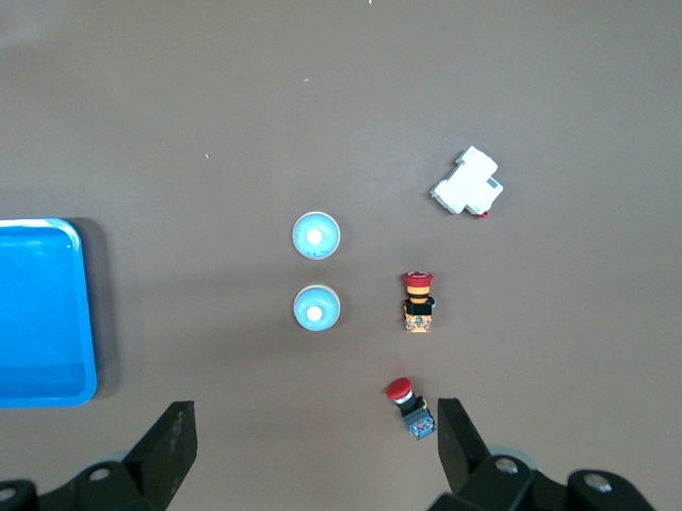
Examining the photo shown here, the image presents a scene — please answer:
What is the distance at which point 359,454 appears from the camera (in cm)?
59.4

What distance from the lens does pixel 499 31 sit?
52.1 cm

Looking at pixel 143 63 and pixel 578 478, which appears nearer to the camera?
pixel 578 478

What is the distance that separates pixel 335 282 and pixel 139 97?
364mm

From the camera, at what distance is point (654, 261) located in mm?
545

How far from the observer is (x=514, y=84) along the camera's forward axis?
52.8 cm

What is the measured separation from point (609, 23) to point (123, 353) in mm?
788

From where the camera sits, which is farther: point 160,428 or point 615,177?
point 615,177

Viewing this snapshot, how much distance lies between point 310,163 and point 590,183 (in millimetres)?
370

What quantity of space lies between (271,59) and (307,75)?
5.2 cm

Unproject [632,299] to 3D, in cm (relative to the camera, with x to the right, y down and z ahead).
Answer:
(39.0, 5.8, 55.2)

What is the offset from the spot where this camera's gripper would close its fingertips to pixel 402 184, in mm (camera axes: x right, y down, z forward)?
(89, -156, 386)

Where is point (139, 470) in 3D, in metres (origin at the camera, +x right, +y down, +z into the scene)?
(-0.056, 0.059, 0.112)

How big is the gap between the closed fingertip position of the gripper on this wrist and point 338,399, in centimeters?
44.6

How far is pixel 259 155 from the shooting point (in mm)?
554

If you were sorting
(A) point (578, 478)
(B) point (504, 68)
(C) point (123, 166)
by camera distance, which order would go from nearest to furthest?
(A) point (578, 478) < (B) point (504, 68) < (C) point (123, 166)

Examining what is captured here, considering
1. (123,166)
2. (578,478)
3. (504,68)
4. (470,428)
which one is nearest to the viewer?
(578,478)

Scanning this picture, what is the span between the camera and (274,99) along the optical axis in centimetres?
54.4

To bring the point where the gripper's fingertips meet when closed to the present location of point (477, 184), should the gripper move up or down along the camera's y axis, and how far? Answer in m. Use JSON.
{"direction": "up", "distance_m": 0.150}

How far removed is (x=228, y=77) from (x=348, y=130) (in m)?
0.174

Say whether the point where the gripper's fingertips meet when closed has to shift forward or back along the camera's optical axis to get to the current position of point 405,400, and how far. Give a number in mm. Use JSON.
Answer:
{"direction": "forward", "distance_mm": 388}

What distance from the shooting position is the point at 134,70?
0.547 m

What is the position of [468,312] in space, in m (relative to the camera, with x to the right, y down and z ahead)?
(0.171, 0.076, 0.565)

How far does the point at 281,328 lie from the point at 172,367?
17.2 centimetres

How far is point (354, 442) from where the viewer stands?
592 mm

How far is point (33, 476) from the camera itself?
62.0 cm

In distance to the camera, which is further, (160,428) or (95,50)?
(95,50)
